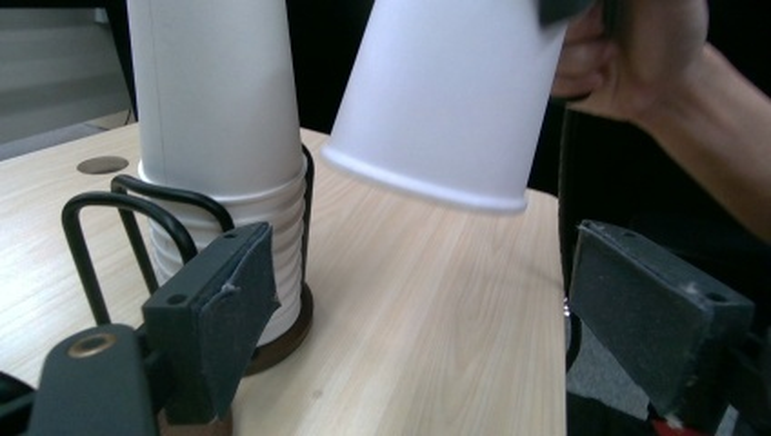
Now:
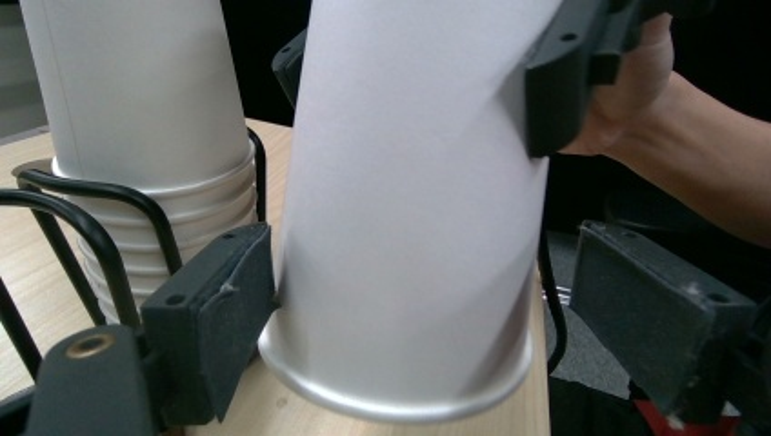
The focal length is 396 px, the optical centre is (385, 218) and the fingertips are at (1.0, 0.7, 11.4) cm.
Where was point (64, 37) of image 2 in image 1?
[166, 67]
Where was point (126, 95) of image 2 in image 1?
[209, 116]
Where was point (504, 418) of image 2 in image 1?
[524, 411]
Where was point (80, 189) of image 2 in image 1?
[163, 194]
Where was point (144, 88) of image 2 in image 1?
[224, 110]
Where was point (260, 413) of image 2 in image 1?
[299, 402]
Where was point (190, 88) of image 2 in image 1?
[260, 110]
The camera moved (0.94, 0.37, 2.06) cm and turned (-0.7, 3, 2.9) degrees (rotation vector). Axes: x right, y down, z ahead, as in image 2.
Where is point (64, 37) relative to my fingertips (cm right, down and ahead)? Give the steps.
In image 1: (166, 67)
Lens distortion: small
Without the rotation = (166, 67) rotated by (0.7, -3, -2.9) degrees = (129, 69)
Parallax in x = 129 - 64 = 65 px
Pixels from centre = 129 - 385 = -256 px
Depth = (focal length × move right - pixels from centre × move ahead) / parallax = (396 × 0.94 - (-256) × 2.06) / 65 = (372.24 - (-527.36)) / 65 = 899.6 / 65 = 13.8 cm
Right of the camera = (x - centre x) × depth / focal length = (64 - 385) × 13.8 / 396 = -11.2 cm
Down from the camera = (y - centre y) × depth / focal length = (37 - 218) × 13.8 / 396 = -6.3 cm
Offset = (right, down, depth) - fingertips = (-11.2, -6.3, 13.8) - (1.0, 0.7, 11.4) = (-12.2, -7.0, 2.4) cm
If I closed now, would that point be between the fingertips? no
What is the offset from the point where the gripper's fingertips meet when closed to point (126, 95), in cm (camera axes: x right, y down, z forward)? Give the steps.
In image 1: (209, 116)
Lens distortion: small
Without the rotation = (209, 116) rotated by (0.7, -3, -2.9) degrees = (178, 118)
Parallax in x = 178 - 126 = 52 px
Pixels from centre = 178 - 385 = -207 px
Depth = (focal length × move right - pixels from centre × move ahead) / parallax = (396 × 0.94 - (-207) × 2.06) / 52 = (372.24 - (-426.42)) / 52 = 798.66 / 52 = 15.4 cm
Right of the camera = (x - centre x) × depth / focal length = (126 - 385) × 15.4 / 396 = -10.1 cm
Down from the camera = (y - centre y) × depth / focal length = (95 - 218) × 15.4 / 396 = -4.8 cm
Offset = (right, down, depth) - fingertips = (-10.1, -4.8, 15.4) - (1.0, 0.7, 11.4) = (-11.1, -5.5, 4.0) cm
If I closed now, would that point be between the fingertips? no
